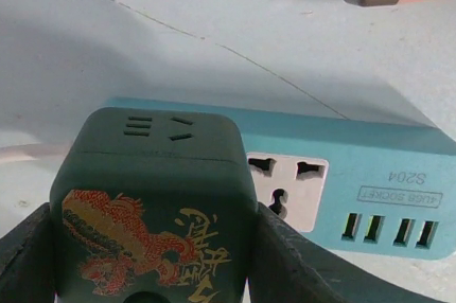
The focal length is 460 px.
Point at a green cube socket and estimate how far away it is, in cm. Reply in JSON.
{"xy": [152, 189], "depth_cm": 11.7}
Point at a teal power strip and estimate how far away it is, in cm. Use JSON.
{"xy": [399, 181], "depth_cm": 17.9}
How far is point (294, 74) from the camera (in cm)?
19.5
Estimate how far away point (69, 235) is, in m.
0.123
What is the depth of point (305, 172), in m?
0.184
